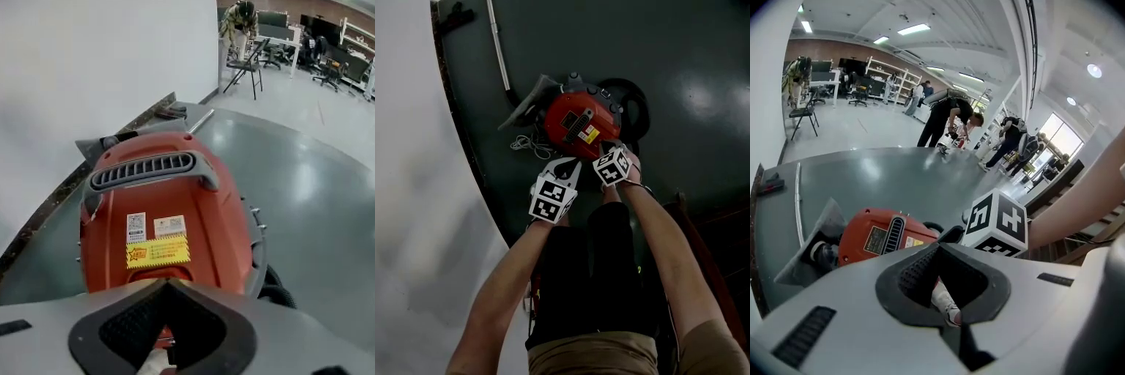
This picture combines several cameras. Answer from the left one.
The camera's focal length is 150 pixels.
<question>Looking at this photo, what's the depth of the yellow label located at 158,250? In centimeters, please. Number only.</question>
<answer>14.3</answer>
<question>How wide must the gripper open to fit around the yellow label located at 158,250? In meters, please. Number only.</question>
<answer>0.026</answer>
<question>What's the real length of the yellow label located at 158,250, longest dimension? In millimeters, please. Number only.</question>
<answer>61</answer>
